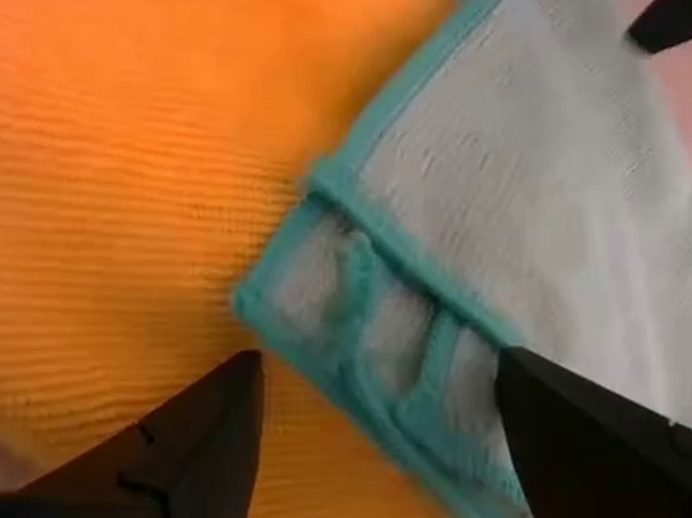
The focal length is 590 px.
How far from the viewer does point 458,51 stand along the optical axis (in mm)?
159

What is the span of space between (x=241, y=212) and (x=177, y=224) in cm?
1.4

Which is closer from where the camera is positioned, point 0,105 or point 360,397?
point 0,105

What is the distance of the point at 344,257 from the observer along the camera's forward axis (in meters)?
0.125

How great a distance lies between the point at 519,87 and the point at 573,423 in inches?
4.81

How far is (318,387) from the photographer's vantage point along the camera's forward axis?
0.119m

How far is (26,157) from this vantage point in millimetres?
90

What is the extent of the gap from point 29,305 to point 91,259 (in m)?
0.013

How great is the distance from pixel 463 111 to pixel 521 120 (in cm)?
2.5

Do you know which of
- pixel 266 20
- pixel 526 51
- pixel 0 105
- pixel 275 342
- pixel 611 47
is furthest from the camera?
pixel 611 47

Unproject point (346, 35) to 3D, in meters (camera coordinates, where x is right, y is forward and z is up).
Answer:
(0.000, 0.150, 0.057)

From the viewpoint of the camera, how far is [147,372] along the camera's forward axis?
9.8 centimetres

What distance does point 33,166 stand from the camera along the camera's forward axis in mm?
90

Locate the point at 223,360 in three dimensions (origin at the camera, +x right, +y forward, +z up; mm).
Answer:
(-23, 108, -19)

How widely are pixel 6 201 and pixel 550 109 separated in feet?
0.511

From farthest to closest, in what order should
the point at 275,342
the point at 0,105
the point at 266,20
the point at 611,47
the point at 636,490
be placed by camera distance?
the point at 611,47 > the point at 266,20 > the point at 275,342 > the point at 0,105 > the point at 636,490

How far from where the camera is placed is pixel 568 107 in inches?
7.54

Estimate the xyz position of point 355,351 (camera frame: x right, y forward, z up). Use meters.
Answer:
(0.002, 0.121, -0.019)

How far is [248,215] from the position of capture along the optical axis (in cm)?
11.7

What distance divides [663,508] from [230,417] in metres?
0.053

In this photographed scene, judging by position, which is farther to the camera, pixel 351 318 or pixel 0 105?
pixel 351 318

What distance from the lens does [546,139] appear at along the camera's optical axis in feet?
0.593

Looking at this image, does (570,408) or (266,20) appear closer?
(570,408)
